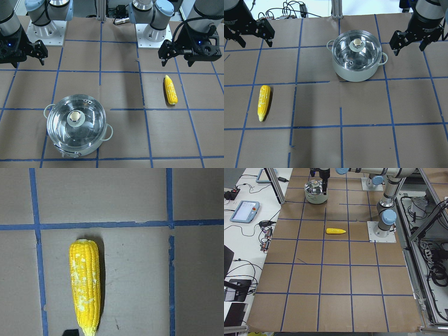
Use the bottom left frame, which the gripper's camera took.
Input: fingertips to the corn at (86,290), forward component along the tool axis only?
(a) 0.30 m
(b) 0.16 m
Output: (a) 0.30 m
Input: How far apart sideways are the gripper tips and the corn at (86,290), and in what direction?
(a) right: 0.11 m
(b) left: 0.11 m
Output: (b) left: 0.11 m
